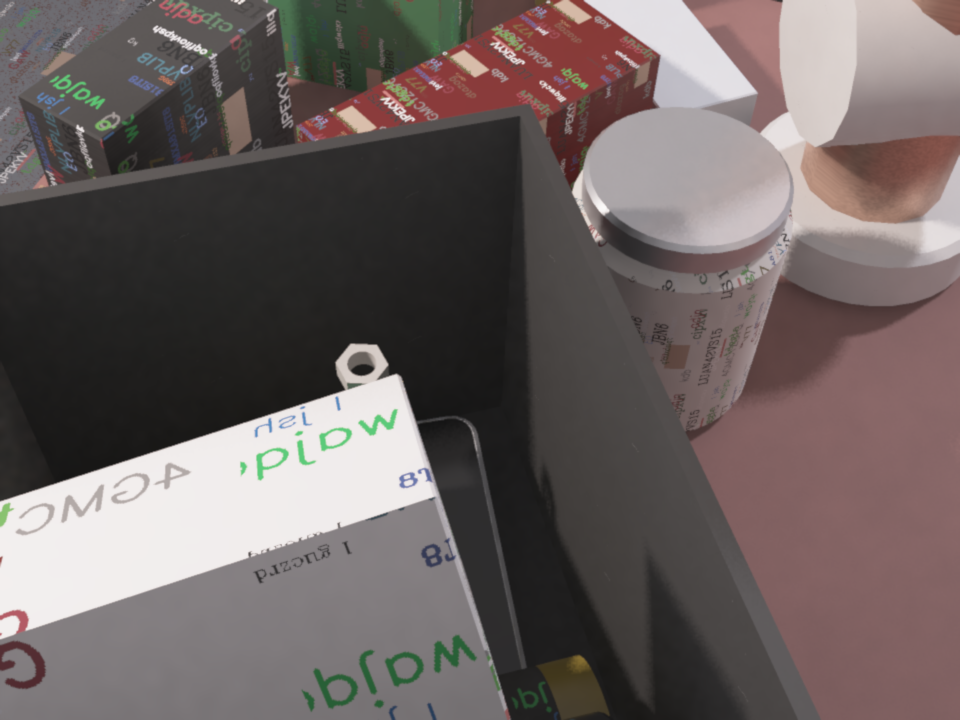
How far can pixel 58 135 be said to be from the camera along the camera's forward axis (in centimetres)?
41.0

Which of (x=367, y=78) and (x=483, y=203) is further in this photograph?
(x=367, y=78)

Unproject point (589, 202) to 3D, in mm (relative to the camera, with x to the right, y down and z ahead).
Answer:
(42, -60, 475)

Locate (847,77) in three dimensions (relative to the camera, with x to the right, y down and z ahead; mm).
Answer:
(149, -115, 505)

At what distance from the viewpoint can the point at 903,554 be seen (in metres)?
0.514

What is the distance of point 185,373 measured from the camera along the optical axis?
47.5 centimetres

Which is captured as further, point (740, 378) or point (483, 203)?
point (740, 378)

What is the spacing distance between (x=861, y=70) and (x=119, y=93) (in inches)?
11.29

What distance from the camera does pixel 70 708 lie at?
0.948 ft

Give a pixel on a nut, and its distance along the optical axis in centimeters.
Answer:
[361, 357], 44.4 centimeters

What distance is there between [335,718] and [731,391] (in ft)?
0.926

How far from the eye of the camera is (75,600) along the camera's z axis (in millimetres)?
283

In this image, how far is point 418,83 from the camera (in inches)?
22.07

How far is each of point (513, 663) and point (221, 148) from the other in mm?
213

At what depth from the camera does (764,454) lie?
1.782ft

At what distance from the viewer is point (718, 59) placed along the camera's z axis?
646 mm

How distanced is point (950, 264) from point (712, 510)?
31.3cm

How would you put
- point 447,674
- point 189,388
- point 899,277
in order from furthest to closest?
point 899,277
point 189,388
point 447,674
